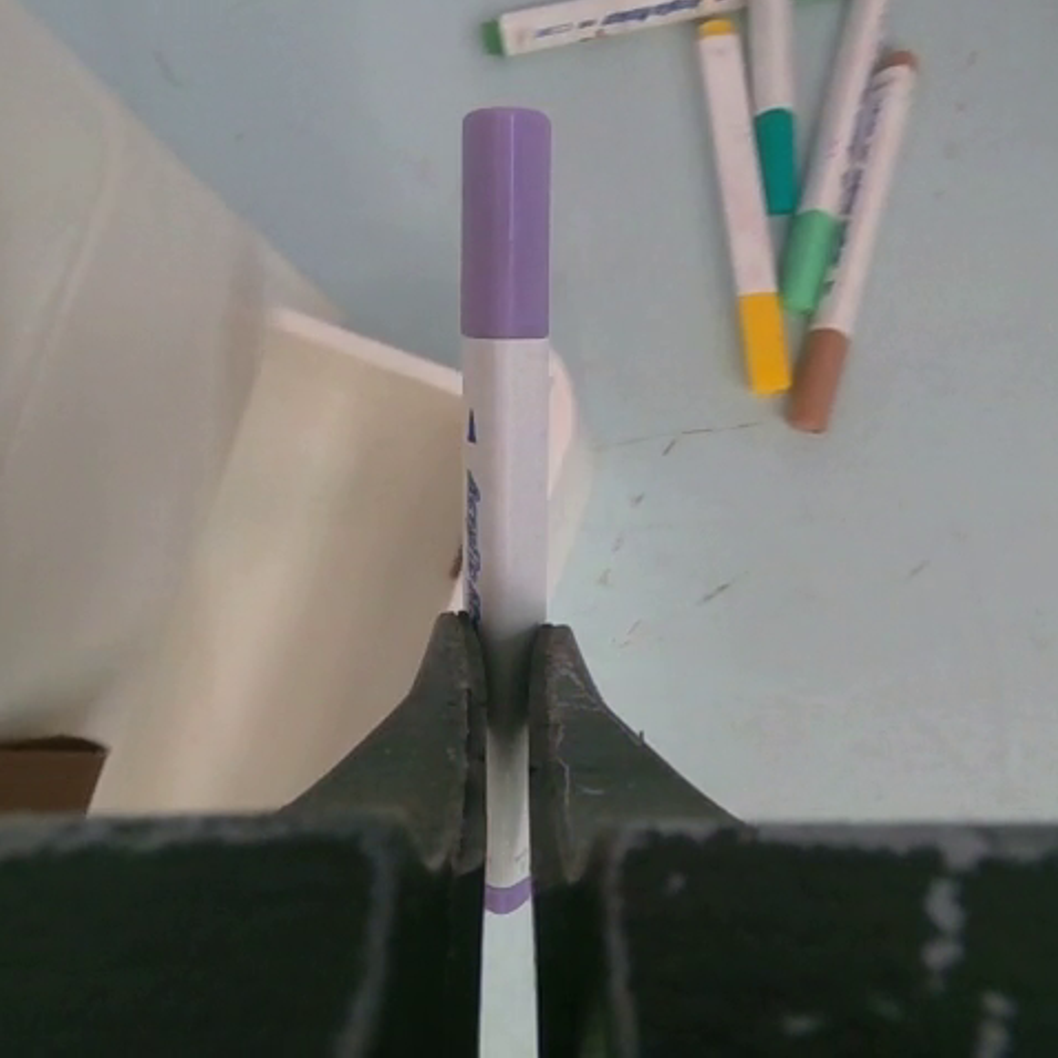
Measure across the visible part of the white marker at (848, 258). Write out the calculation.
Physical span ≈ 12.6 cm
Endpoints: (804, 430), (903, 51)
Span in the image = √((903 - 804)² + (430 - 51)²) = 392 px
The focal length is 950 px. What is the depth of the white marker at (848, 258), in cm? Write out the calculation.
Distance from the camera = focal length × physical span / span in the image = 950 × 12.6 / 392 = 30.5 cm
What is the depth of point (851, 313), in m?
0.293
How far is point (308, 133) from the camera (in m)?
0.330
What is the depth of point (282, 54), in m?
0.334
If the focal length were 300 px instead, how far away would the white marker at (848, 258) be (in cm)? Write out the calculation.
Distance from the camera = focal length × physical span / span in the image = 300 × 12.6 / 392 = 9.6 cm
